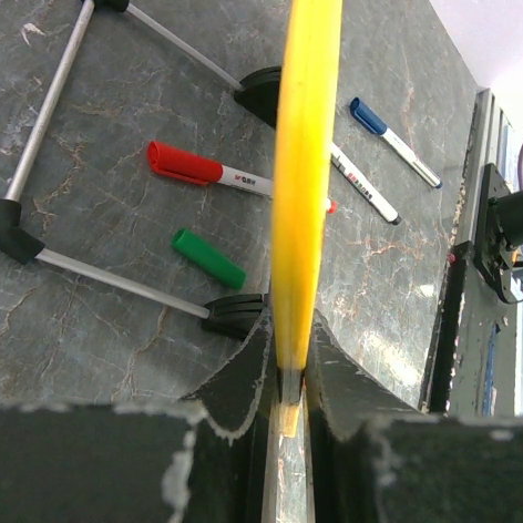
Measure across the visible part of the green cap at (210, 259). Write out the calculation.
Actual size ≈ 4.4 cm
Opposite edges: (175, 234), (242, 283)
Size in the image = √((242 - 175)² + (283 - 234)²) = 83 px
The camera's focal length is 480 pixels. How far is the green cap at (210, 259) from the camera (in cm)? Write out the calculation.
Distance = focal length × actual size / size in the image = 480 × 4.4 / 83 = 25.4 cm
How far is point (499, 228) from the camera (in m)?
0.555
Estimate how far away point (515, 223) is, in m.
0.547
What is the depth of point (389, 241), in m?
0.396
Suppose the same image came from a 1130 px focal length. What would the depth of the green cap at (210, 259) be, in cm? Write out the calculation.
Distance = focal length × actual size / size in the image = 1130 × 4.4 / 83 = 59.9 cm
